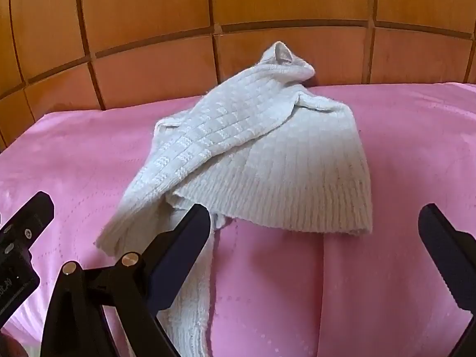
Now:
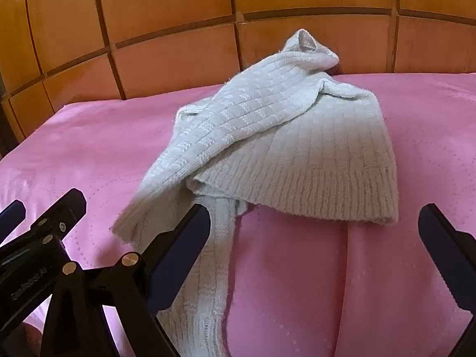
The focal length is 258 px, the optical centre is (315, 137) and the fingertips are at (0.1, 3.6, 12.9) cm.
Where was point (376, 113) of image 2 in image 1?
[350, 126]
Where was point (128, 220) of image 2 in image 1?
[111, 235]
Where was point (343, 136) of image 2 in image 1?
[317, 150]
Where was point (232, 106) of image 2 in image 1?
[209, 121]
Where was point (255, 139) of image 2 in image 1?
[232, 153]
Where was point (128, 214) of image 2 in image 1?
[111, 229]
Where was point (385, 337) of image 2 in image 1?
[364, 344]
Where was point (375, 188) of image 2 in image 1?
[349, 201]
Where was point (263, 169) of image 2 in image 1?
[240, 184]
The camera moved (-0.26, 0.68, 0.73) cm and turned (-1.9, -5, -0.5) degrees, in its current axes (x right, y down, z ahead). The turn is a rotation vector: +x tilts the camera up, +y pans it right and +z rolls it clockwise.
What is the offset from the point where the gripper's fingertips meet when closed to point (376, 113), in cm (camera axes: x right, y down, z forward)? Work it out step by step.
Same point in image 1: (350, 126)
Lens distortion: small
Corrected for the turn = (350, 126) rotated by (1.9, 5, 0.5) degrees = (373, 118)
Parallax in y = 118 - 113 = 5 px, too small to triangulate
Depth by eye ≈ 36.4 cm
Right of the camera ≈ 8.8 cm
Down from the camera ≈ -3.5 cm
Offset = (right, down, depth) - fingertips = (8.8, -3.5, 36.4) - (0.1, 3.6, 12.9) = (8.7, -7.1, 23.5) cm
Between the fingers? no
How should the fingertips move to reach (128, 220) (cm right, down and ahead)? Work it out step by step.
Same point in image 1: (111, 235)
Lens distortion: too large to triangulate
Depth by eye ≈ 16.5 cm
Right of the camera ≈ -15.7 cm
Down from the camera ≈ 6.9 cm
Offset = (right, down, depth) - fingertips = (-15.7, 6.9, 16.5) - (0.1, 3.6, 12.9) = (-15.8, 3.3, 3.6) cm
Between the fingers? no
